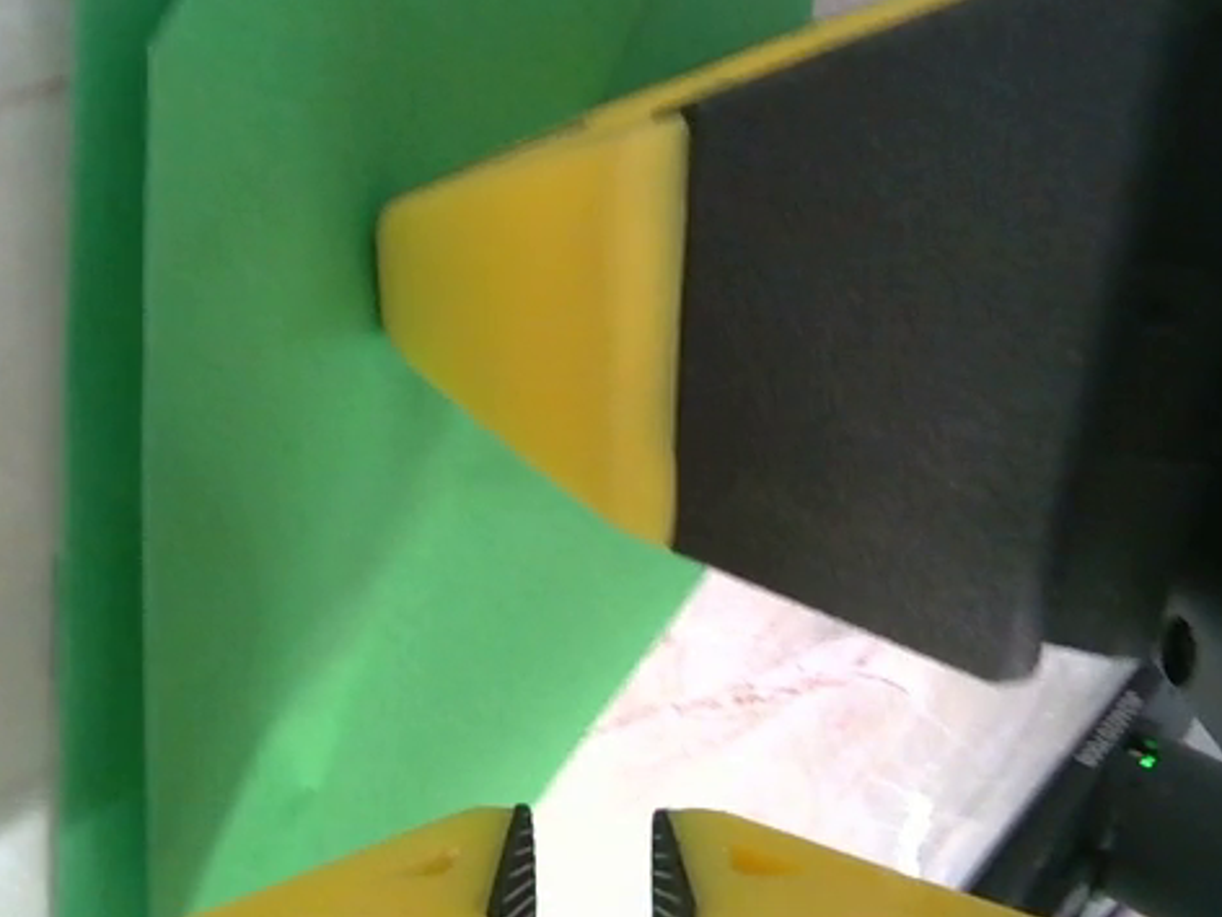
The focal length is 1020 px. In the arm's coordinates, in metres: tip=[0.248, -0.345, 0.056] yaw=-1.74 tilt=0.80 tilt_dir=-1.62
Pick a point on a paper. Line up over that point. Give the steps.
Paper: pixel (327, 423)
Where the gripper would land: (352, 695)
Error right in the image ≈ -0.001 m
Error up in the image ≈ 0.034 m
Image right, in the arm's axes = (cos(yaw), sin(yaw)) = (cos(-1.74), sin(-1.74)) = (-0.168, -0.986)
Image up, in the arm's axes = (-sin(yaw), cos(yaw)) = (0.986, -0.168)
Move = error right · image right + error up · image up = -0.001 · (-0.168, -0.986) + 0.034 · (0.986, -0.168) = (0.034, -0.005) m
Goal = tip + move = (0.248, -0.345) + (0.034, -0.005) = (0.282, -0.350) m
Length of the move = √(0.034² + (-0.005)²) = 0.034 m
Lined up before the move (within 0.02 m)? 0.034 ≥ 0.02, so no
